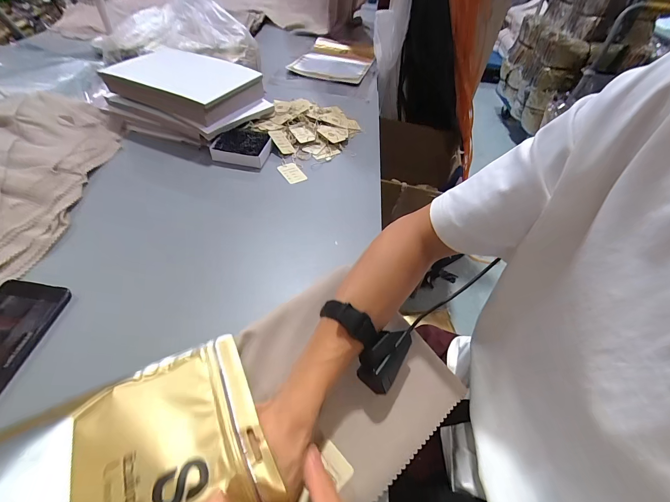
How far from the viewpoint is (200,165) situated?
0.62 metres

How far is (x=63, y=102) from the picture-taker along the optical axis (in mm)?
629

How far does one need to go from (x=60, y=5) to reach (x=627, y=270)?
2.04 meters

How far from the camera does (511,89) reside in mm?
2322

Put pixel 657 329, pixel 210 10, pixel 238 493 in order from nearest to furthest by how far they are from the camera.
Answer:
pixel 657 329 < pixel 238 493 < pixel 210 10

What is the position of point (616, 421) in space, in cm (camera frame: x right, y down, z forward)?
(18.7, 11.3, 20.5)

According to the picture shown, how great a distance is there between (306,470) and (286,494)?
2.7 cm

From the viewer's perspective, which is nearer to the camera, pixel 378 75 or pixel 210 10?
pixel 210 10

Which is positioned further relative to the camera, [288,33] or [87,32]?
[288,33]

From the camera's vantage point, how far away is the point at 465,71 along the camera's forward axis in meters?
1.08

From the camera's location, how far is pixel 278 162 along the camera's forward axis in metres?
0.65

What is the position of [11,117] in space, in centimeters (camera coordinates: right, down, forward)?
(-59.9, -24.8, 57.0)

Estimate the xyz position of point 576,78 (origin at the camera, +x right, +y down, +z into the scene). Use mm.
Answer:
(1385, -992, 1765)

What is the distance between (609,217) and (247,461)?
335mm

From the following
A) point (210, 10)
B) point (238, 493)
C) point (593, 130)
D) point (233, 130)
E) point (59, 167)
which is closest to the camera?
point (593, 130)

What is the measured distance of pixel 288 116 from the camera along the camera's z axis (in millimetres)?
721

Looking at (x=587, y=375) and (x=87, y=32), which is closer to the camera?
(x=587, y=375)

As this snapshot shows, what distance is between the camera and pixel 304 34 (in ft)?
4.19

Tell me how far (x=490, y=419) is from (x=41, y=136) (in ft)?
2.81

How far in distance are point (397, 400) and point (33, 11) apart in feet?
6.12

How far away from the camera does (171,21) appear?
2.760 ft

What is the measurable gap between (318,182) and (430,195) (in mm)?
420

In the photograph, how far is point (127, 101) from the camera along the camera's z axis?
66.2cm
